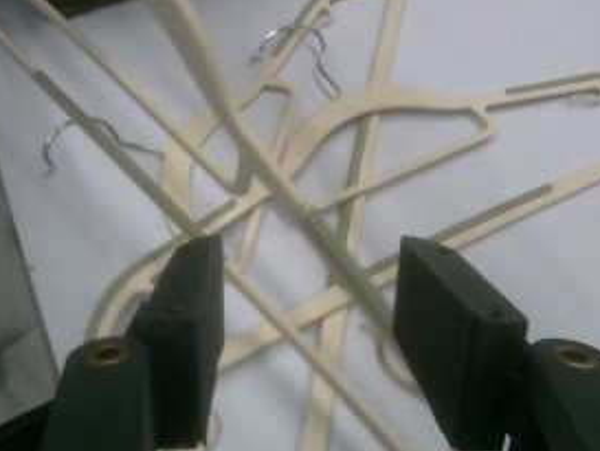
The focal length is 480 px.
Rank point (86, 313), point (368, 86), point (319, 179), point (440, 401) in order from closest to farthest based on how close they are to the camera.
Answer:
point (440, 401) → point (86, 313) → point (319, 179) → point (368, 86)

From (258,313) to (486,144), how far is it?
0.188 meters

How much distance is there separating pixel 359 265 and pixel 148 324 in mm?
205

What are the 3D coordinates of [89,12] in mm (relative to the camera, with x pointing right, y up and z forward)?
(-169, 171, 375)

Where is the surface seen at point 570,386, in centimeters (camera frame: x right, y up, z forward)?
(3.5, -2.1, 6.3)

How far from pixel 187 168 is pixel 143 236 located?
2.10 inches

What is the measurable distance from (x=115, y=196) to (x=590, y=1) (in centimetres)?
40.1

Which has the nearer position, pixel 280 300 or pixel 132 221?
pixel 280 300

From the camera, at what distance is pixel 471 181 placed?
0.304 meters

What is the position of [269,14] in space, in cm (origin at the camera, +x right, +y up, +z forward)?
(-2.5, 16.7, 38.2)

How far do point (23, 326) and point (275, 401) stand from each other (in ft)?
0.570

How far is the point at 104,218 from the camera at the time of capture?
0.278 meters

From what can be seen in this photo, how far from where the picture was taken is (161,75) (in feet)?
1.120

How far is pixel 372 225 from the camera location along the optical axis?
11.19 inches

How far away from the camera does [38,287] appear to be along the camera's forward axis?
0.253 m

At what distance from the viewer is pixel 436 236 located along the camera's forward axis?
0.921ft

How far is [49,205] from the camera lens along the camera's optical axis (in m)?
0.281

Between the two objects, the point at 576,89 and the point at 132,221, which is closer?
the point at 132,221

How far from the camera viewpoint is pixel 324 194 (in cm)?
29.4

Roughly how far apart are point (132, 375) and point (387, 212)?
24.1 centimetres

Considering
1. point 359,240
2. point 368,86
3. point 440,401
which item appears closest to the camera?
point 440,401

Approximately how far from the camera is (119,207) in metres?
0.282

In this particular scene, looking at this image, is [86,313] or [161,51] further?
[161,51]
